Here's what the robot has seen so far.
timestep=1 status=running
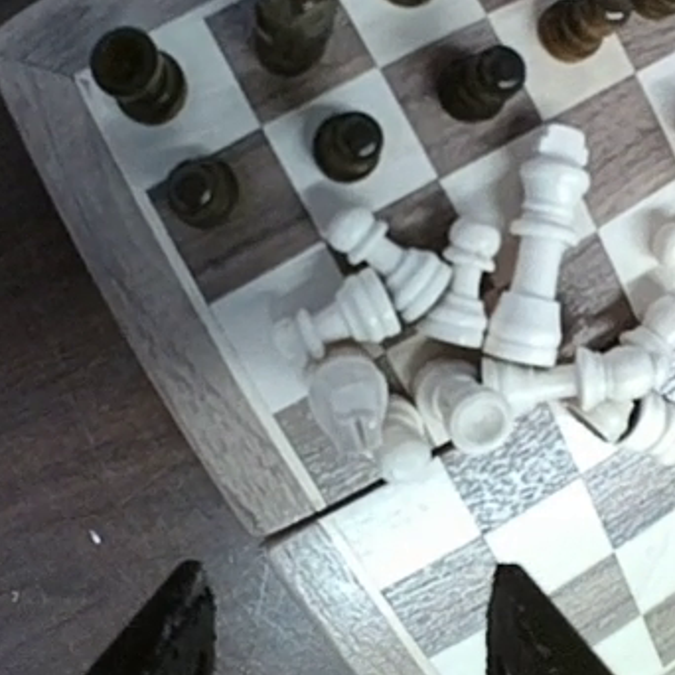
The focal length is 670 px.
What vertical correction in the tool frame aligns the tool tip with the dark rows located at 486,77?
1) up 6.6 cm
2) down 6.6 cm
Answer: 1)
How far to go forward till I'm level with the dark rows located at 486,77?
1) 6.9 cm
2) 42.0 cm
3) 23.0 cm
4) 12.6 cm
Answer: 1)
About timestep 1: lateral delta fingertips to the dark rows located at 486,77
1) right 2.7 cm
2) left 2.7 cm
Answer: 1)
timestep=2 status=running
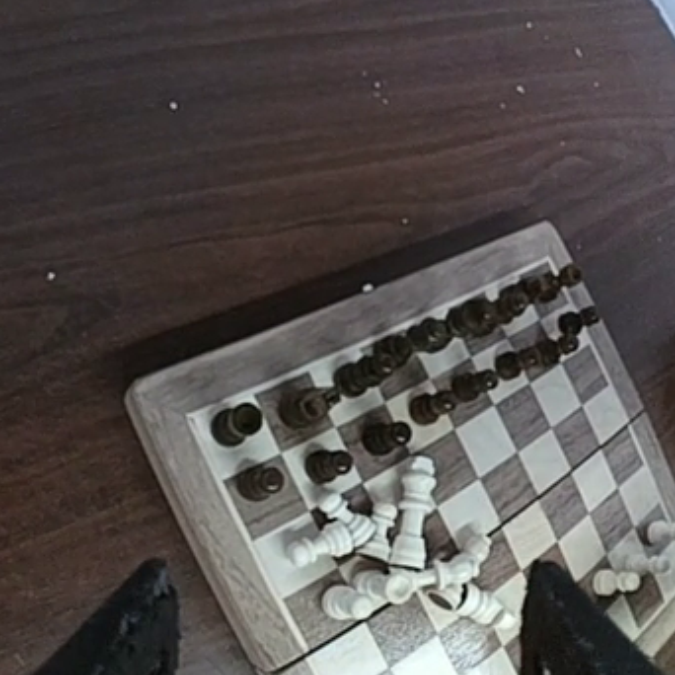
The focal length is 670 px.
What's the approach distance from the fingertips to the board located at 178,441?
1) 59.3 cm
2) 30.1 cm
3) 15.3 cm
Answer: 3)
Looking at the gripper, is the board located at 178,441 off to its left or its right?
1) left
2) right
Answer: 1)
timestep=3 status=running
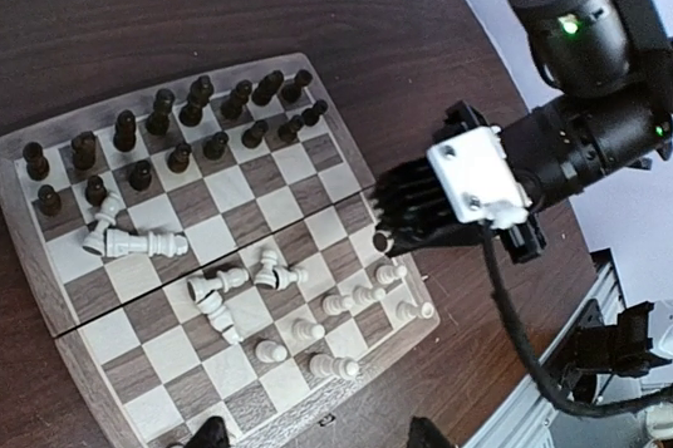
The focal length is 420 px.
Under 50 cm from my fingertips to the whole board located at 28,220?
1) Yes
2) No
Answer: 1)
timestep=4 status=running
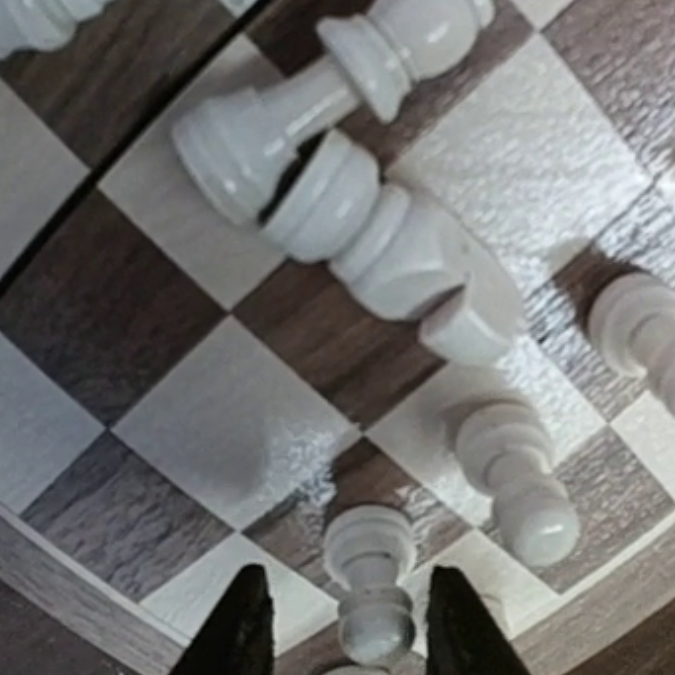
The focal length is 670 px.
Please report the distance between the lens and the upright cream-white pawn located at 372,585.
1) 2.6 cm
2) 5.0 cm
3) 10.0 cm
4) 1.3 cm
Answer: 3)
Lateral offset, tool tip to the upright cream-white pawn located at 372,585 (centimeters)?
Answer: Right 0.3 cm
